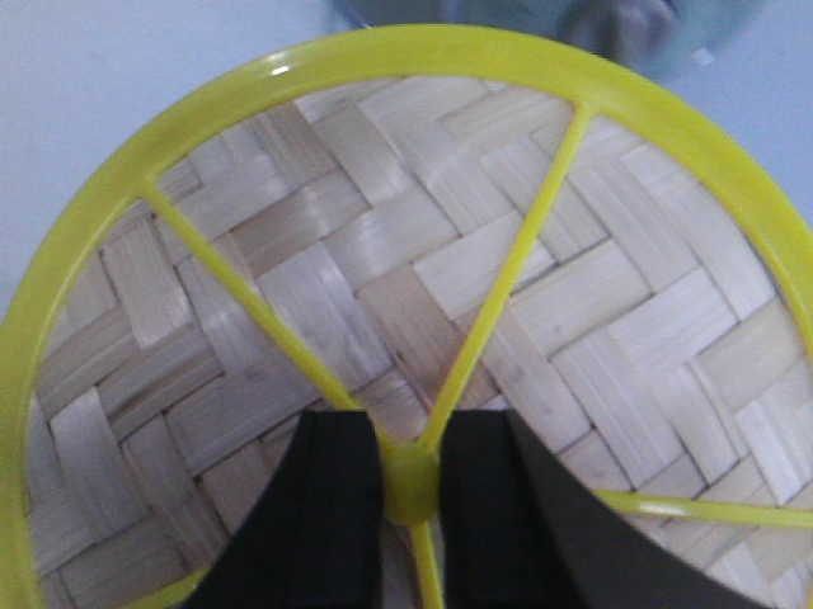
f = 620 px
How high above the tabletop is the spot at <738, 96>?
Its height is 0mm.
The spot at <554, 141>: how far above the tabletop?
Its height is 160mm.
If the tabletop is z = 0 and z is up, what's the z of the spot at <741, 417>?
It's 162mm up.
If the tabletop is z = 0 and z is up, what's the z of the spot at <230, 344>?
It's 171mm up.
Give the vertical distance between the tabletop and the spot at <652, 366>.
It's 165mm up.
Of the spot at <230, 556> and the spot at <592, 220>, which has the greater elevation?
It's the spot at <230, 556>.
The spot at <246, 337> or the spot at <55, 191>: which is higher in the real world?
The spot at <246, 337> is higher.
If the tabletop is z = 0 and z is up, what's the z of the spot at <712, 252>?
Its height is 158mm.
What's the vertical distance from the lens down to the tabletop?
The camera is at 302mm.
